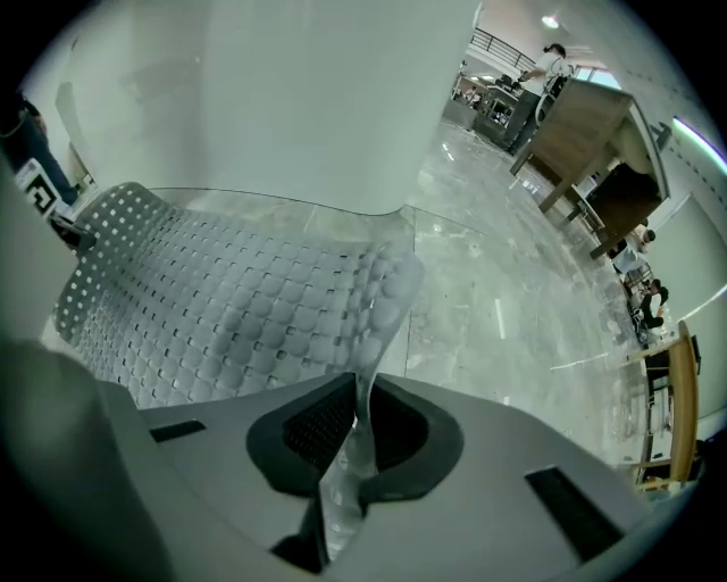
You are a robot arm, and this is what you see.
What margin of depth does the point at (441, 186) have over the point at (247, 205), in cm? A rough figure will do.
about 13 centimeters

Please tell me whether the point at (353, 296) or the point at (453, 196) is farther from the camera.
the point at (453, 196)

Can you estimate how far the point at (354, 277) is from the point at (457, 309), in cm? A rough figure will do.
about 15 centimeters

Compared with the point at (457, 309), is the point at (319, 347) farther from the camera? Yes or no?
no

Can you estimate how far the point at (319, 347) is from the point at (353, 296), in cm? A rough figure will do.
about 7 centimeters

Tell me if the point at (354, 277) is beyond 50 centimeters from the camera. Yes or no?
no

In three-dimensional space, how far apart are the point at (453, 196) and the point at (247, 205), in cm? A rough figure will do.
about 46 centimeters

